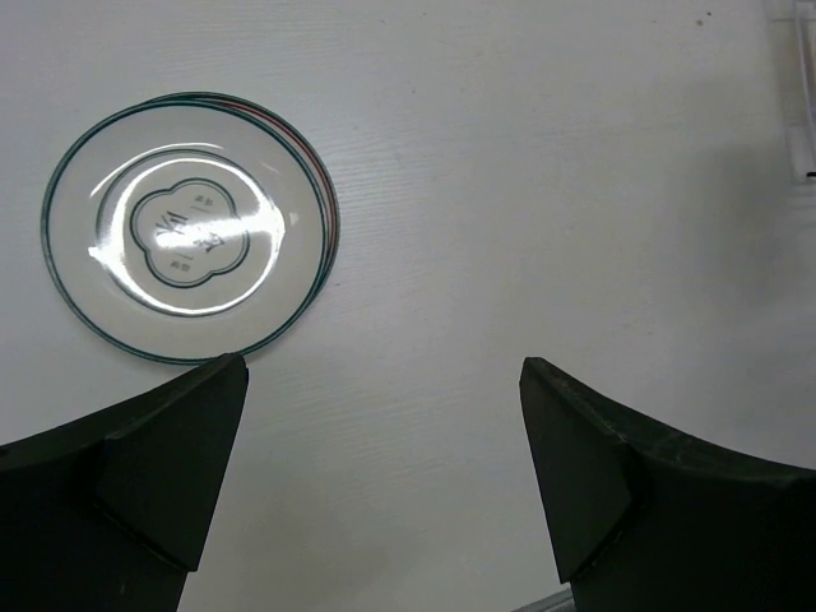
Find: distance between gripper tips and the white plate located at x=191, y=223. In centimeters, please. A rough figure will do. 25 cm.
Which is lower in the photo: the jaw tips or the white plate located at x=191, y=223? The jaw tips.
